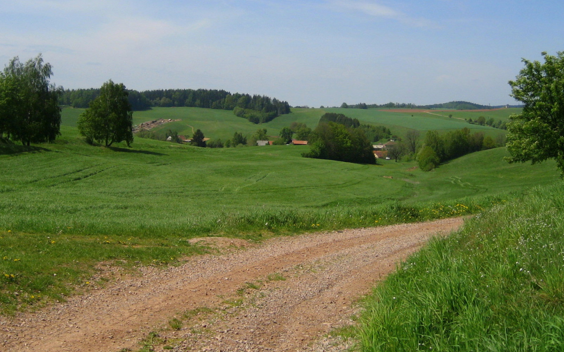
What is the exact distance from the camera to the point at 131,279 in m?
10.3

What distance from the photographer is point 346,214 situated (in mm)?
21192

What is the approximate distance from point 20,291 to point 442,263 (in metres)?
7.36

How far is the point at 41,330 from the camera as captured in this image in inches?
288

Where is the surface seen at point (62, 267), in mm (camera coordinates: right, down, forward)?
(-4529, 1895, 10049)

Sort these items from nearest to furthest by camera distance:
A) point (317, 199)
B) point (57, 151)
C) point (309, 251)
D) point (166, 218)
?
point (309, 251) < point (166, 218) < point (317, 199) < point (57, 151)

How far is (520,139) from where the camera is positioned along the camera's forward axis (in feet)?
106

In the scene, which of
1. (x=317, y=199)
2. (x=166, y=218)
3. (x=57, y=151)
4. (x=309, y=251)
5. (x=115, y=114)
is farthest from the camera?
(x=115, y=114)

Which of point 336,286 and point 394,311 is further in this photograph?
point 336,286

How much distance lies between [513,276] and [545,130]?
27056mm

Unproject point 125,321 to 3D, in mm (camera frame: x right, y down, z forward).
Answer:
(-2481, 2314, 7749)

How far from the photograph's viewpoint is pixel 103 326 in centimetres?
754

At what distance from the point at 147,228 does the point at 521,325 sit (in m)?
13.2

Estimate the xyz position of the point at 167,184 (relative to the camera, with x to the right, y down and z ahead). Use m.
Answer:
(-10.60, 0.78, 45.53)

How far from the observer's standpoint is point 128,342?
691cm

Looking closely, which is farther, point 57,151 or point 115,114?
point 115,114

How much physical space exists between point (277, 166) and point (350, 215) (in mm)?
46906

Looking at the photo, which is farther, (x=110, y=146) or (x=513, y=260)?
(x=110, y=146)

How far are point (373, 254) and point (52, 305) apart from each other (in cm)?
803

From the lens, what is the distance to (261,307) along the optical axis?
8727 millimetres

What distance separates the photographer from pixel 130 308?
8.45 metres

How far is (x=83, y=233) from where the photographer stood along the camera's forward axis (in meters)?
15.1

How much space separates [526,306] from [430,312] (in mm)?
1161
